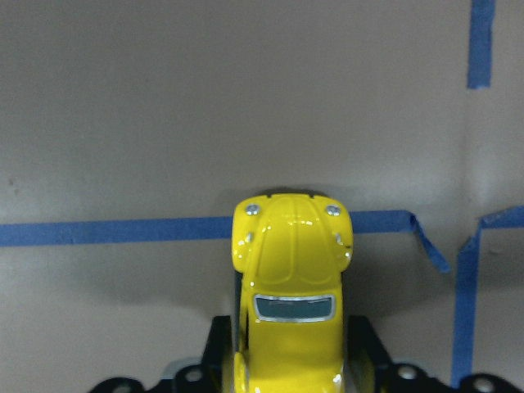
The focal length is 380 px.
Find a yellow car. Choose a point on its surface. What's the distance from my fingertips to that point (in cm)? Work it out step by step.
Where the fingertips would meet: pixel (293, 334), depth ~ 16.0 cm
Yellow car: pixel (291, 241), depth ~ 14.5 cm
Ahead = object depth - fingertip depth = 14.5 - 16.0 = -1.5 cm
Right of the fingertips ~ -0.2 cm
Down from the fingertips ~ -4.1 cm
Straight-line distance = sqrt(ahead**2 + right**2 + down**2) = sqrt((-1.5)**2 + (-0.2)**2 + (-4.1)**2) = 4.4 cm
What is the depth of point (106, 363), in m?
0.18
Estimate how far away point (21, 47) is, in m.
0.16
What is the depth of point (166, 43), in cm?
15.8
